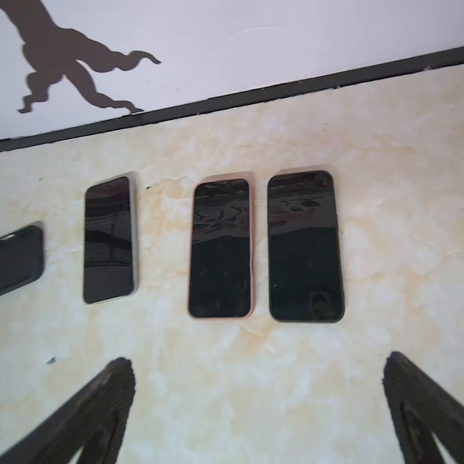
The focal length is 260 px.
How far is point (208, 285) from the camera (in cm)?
28.2
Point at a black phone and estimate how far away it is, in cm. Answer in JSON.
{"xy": [109, 274], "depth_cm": 31.3}
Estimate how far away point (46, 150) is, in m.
0.407
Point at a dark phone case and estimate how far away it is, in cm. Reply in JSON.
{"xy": [11, 258], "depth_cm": 35.7}
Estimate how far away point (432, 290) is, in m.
0.243
